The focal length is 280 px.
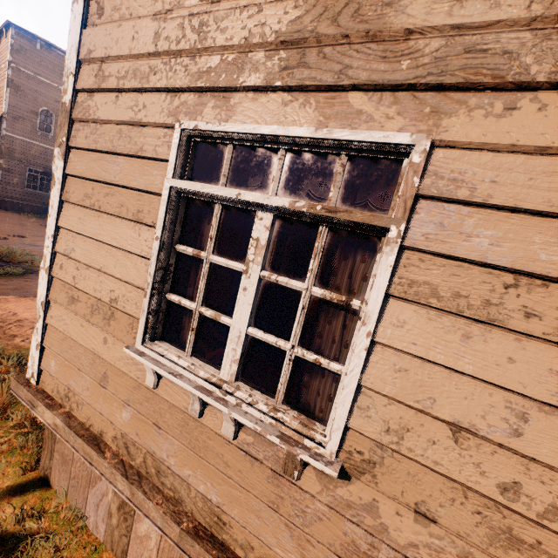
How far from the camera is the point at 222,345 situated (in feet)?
12.5

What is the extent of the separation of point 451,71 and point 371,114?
1.02ft

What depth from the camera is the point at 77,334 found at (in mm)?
2242

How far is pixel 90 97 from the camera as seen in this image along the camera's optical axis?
2.11 metres

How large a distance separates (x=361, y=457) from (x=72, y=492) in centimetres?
281

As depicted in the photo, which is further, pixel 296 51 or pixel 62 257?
pixel 62 257

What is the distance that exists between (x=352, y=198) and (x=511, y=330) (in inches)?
34.5

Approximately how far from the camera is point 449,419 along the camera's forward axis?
1115 mm

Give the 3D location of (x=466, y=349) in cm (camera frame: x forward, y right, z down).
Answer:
(109, 73, 27)

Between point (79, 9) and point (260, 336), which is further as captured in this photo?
point (79, 9)

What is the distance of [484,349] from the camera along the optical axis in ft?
3.50

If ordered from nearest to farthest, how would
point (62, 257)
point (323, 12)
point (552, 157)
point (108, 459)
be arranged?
point (552, 157) → point (323, 12) → point (108, 459) → point (62, 257)

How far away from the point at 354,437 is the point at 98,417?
1.98m

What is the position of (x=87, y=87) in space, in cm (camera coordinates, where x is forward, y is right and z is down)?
(210, -144, -144)

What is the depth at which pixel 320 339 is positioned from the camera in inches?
60.4

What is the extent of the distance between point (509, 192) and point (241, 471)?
6.04 feet

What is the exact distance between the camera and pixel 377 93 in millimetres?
1221

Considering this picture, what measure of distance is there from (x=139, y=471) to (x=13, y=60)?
2573 cm

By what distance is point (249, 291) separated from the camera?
1565mm

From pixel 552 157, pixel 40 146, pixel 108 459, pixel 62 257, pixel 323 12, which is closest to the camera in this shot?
pixel 552 157

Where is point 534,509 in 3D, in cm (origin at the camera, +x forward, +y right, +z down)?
(101, 92, 83)

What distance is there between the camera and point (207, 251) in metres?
1.70

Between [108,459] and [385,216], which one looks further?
[108,459]
